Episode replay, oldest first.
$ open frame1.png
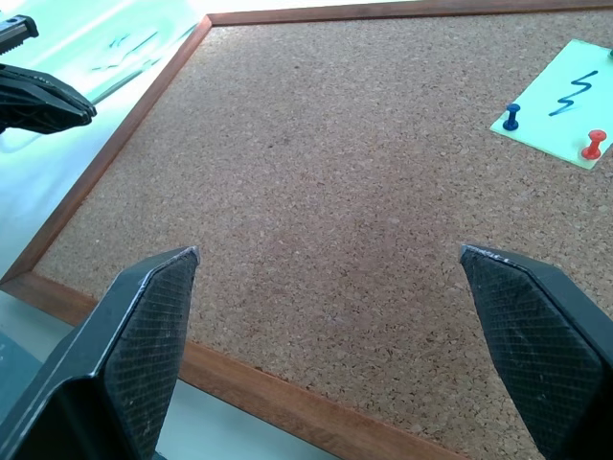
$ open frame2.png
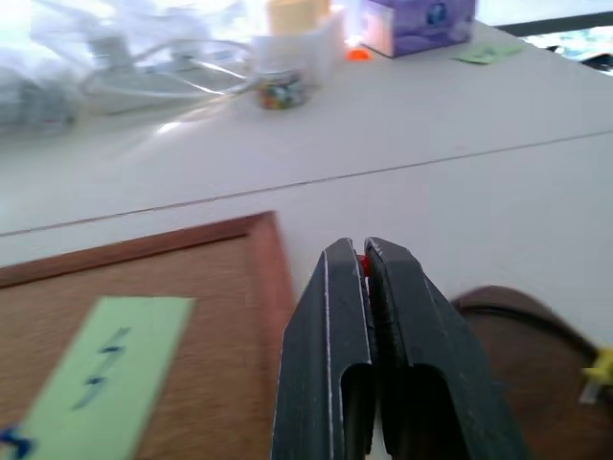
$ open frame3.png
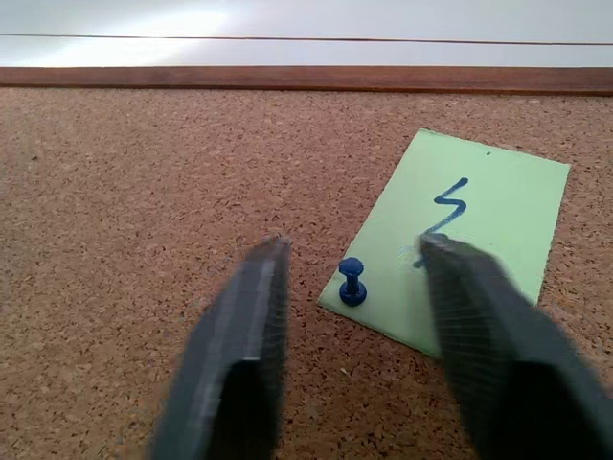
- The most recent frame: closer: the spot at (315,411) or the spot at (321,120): the spot at (315,411)
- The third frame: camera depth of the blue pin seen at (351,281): 10.0 centimetres
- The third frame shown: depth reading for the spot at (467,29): 21.3 centimetres
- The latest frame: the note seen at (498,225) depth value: 11.5 centimetres
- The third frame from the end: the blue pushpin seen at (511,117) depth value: 19.7 centimetres
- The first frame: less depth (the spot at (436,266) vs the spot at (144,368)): the spot at (144,368)
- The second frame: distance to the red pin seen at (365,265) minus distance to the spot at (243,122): -31.1 centimetres
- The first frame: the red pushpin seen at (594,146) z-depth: 17.5 centimetres
